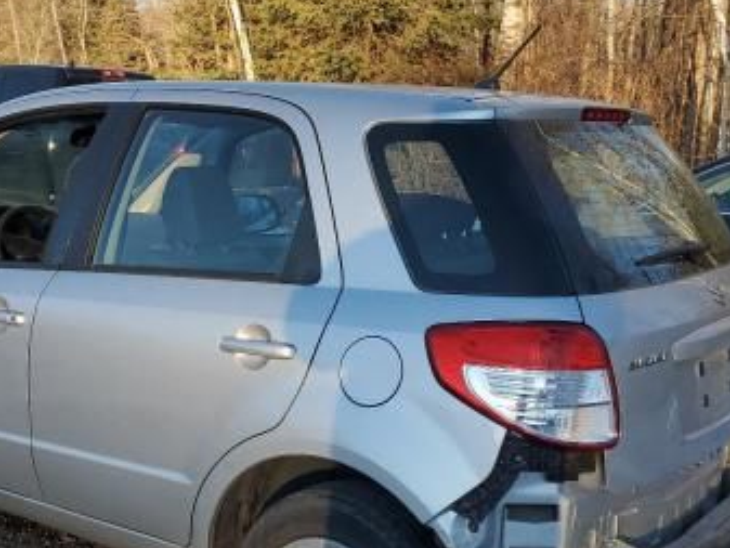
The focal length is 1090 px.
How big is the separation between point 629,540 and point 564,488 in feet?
1.20

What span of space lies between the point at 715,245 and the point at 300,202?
142 cm

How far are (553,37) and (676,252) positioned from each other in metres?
15.9

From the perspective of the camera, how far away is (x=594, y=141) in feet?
10.9

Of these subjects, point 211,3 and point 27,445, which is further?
point 211,3

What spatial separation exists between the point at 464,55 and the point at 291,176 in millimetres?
17678

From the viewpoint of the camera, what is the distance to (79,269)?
11.5 ft

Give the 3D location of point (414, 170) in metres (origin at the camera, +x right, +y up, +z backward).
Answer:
(0.13, 0.28, -3.01)

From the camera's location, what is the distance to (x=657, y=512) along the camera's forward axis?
9.82 ft

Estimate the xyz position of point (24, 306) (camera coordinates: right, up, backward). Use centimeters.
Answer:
(-113, -11, -355)

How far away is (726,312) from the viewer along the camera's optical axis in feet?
11.0

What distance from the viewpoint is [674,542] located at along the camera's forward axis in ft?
9.88

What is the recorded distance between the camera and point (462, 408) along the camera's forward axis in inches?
105

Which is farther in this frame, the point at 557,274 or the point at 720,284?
the point at 720,284

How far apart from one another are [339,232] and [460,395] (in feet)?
1.96

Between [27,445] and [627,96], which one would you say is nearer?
[27,445]

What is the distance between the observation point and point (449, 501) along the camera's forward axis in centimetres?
266

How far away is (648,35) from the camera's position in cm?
1940

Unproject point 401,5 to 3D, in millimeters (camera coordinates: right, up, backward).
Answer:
(621, 4732, -19851)

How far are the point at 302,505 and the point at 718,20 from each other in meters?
13.0

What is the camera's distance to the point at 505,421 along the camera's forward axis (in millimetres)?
2651

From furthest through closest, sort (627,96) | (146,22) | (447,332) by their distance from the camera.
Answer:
1. (146,22)
2. (627,96)
3. (447,332)

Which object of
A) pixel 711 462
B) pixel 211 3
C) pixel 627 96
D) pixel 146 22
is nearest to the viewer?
pixel 711 462
